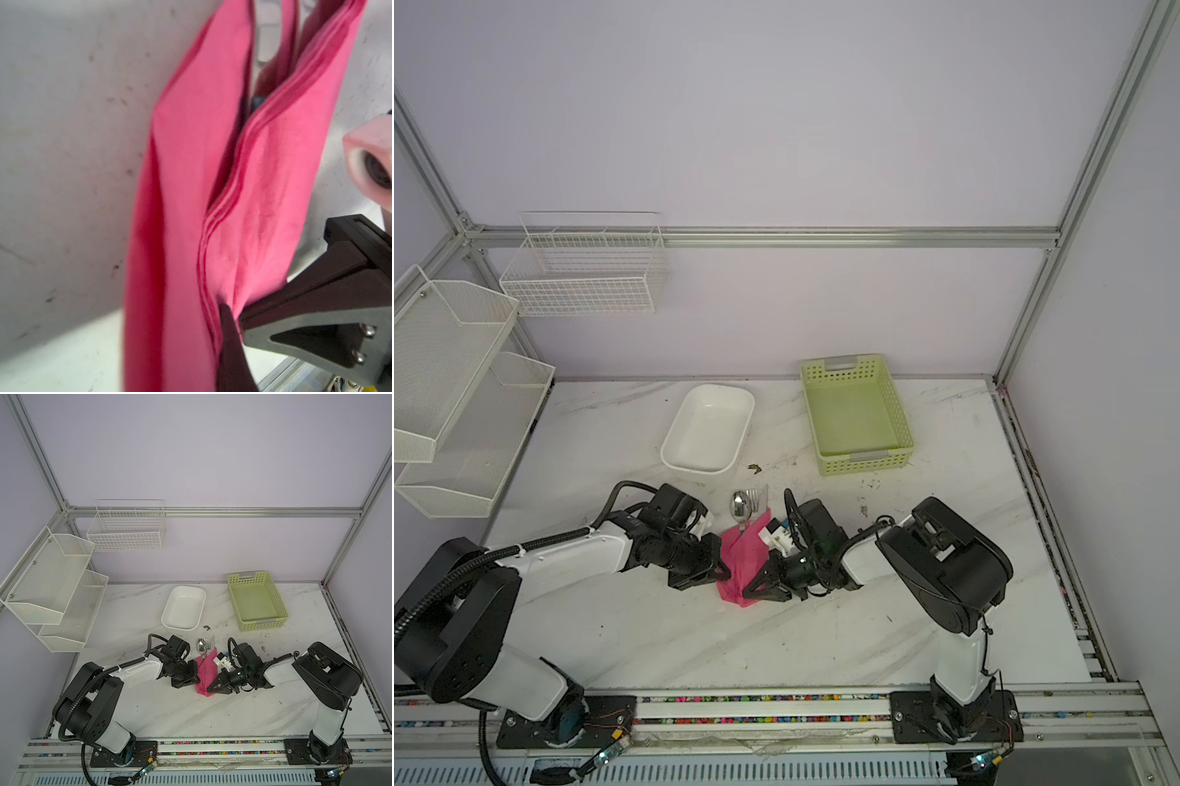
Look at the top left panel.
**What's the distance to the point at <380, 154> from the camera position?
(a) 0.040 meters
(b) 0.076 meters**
(b)

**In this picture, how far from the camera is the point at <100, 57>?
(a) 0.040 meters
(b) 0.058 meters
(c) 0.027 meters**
(b)

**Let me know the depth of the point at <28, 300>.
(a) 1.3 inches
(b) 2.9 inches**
(b)

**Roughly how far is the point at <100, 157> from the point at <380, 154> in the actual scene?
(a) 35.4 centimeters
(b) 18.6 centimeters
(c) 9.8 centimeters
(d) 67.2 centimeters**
(c)

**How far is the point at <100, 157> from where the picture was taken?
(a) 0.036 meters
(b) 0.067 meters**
(b)

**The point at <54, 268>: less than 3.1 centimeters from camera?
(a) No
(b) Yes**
(a)

